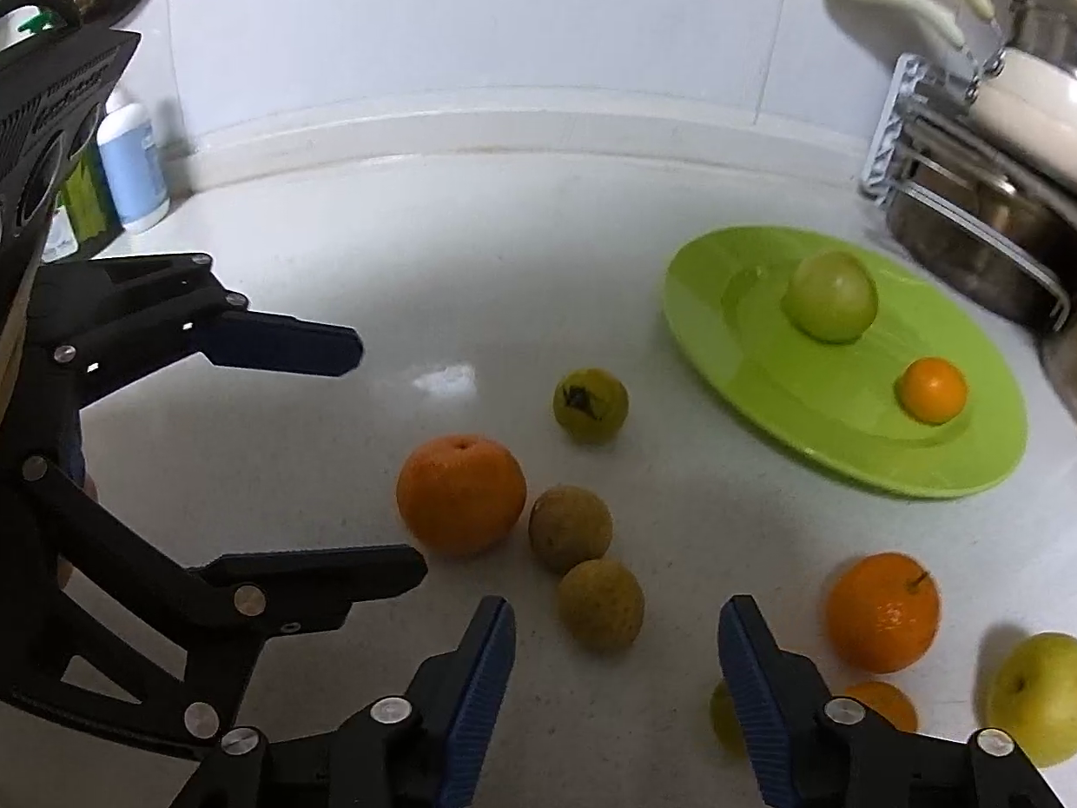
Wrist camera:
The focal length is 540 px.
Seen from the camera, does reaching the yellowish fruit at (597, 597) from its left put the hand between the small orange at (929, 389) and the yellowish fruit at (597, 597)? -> no
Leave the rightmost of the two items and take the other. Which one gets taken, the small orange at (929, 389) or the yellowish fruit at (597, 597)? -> the yellowish fruit
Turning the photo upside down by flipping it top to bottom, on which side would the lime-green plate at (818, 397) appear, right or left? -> right
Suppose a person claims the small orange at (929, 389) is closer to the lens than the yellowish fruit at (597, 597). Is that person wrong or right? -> wrong
